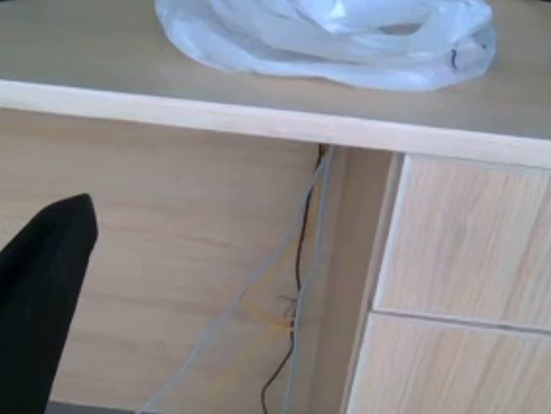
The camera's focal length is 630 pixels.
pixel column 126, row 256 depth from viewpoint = 104 cm
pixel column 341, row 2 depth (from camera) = 31 cm
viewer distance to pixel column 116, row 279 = 108 cm
